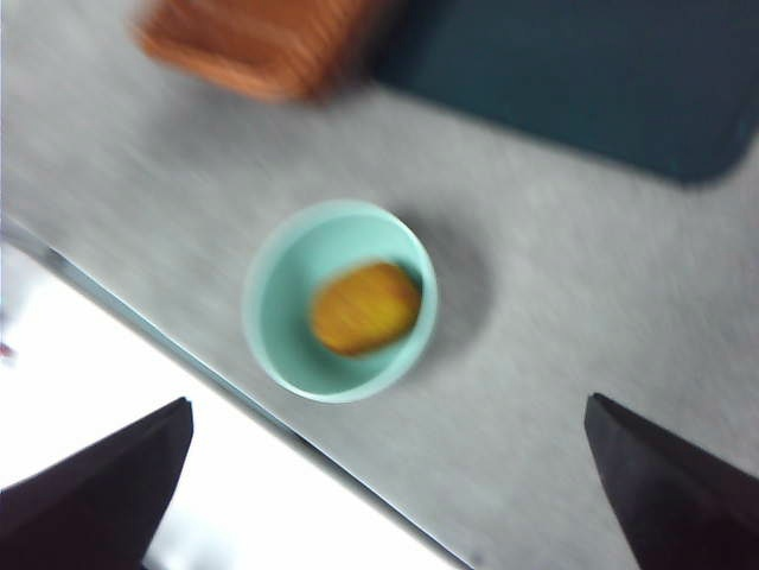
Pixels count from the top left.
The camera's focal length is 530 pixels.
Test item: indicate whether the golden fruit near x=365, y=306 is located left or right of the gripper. left
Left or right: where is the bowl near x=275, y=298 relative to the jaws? left
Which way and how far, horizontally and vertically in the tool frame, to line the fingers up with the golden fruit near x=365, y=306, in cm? left: 1.4, down: 5.5
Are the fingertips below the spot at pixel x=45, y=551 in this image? no
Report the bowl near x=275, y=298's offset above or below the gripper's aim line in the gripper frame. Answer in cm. down: 6.1
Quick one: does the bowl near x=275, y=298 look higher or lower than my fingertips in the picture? higher
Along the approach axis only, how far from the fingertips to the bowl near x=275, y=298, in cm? 21.3
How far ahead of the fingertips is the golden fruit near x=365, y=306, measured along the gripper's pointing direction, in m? 0.186
